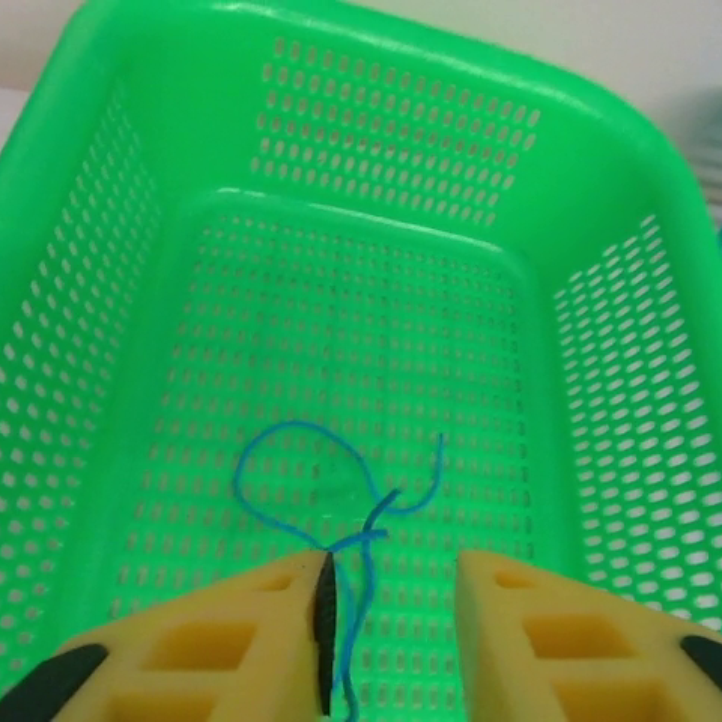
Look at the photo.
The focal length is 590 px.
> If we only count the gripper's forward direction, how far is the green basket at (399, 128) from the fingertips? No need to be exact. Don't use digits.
two hundred thirty-seven millimetres
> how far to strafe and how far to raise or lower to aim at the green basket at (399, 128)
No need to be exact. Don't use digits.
four millimetres to the right and forty-nine millimetres up
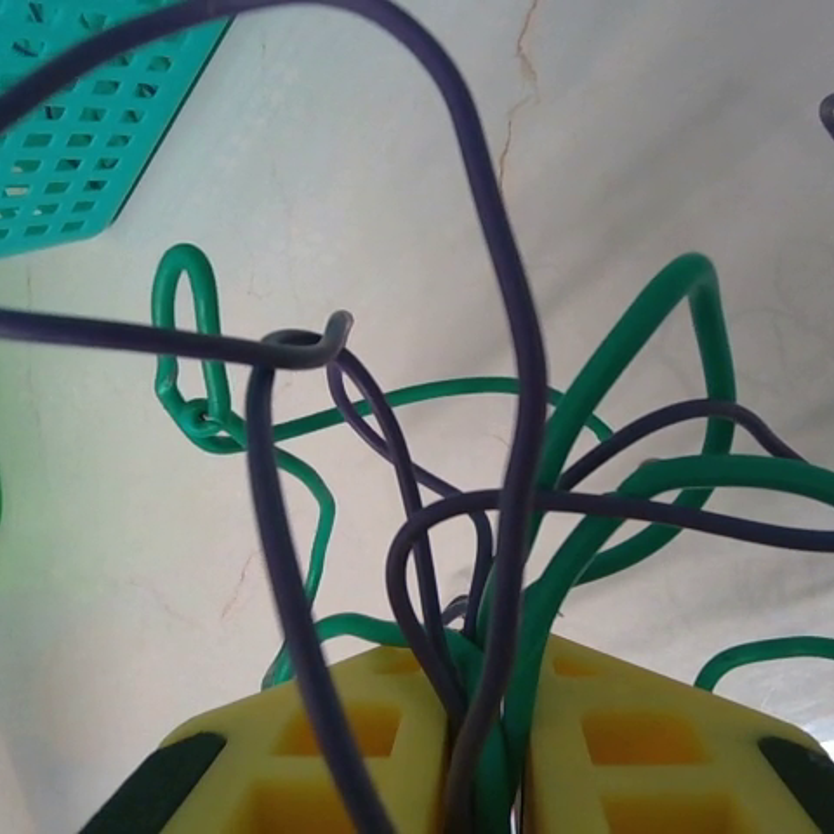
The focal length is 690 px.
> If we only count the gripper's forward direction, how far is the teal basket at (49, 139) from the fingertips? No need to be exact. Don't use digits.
one hundred forty-five millimetres
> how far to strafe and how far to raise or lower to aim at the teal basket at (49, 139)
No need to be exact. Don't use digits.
one hundred thirty millimetres to the left and fifty-six millimetres up
